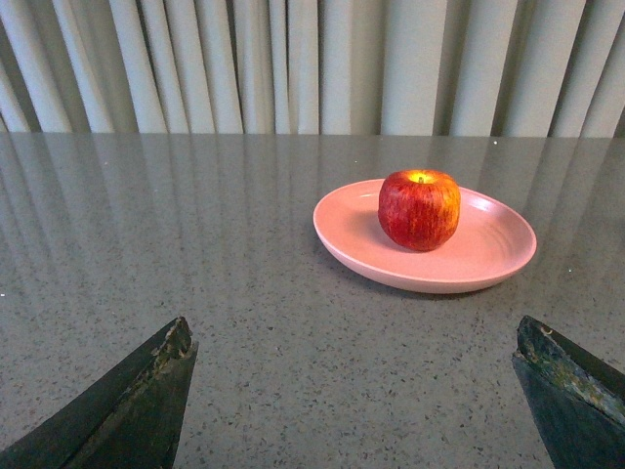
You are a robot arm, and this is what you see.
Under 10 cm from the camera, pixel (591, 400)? yes
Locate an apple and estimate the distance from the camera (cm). (418, 207), 31.4 cm
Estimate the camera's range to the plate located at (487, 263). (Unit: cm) Estimated at 33.1 cm.
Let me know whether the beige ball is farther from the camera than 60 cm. I'd need a view that shows the beige ball, and this one doesn't.
